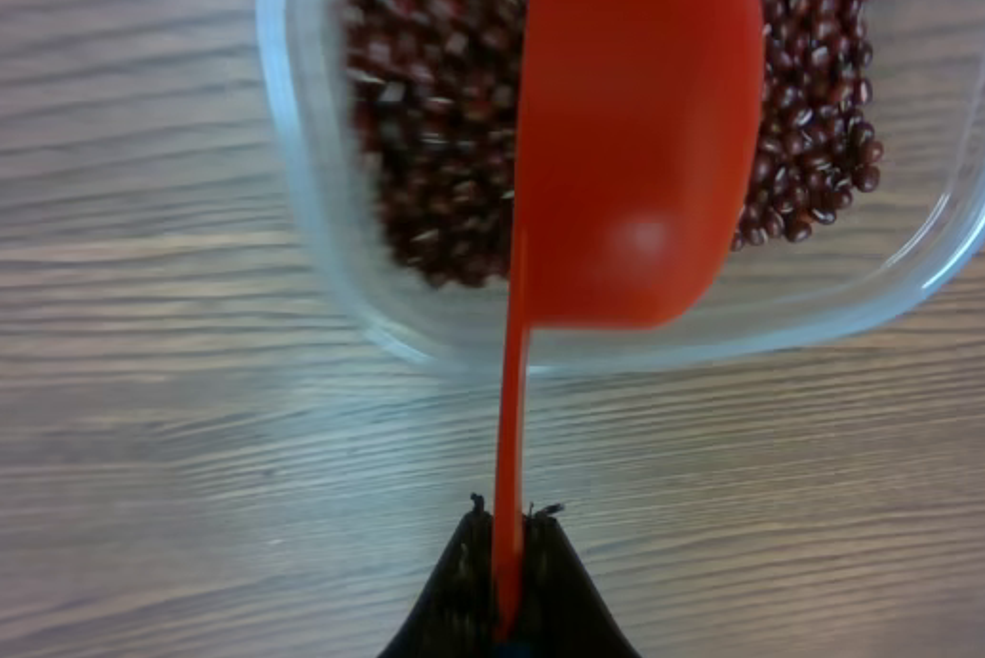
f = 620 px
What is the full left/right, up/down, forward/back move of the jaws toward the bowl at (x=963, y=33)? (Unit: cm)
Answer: right by 13.8, up by 7.3 and forward by 14.4
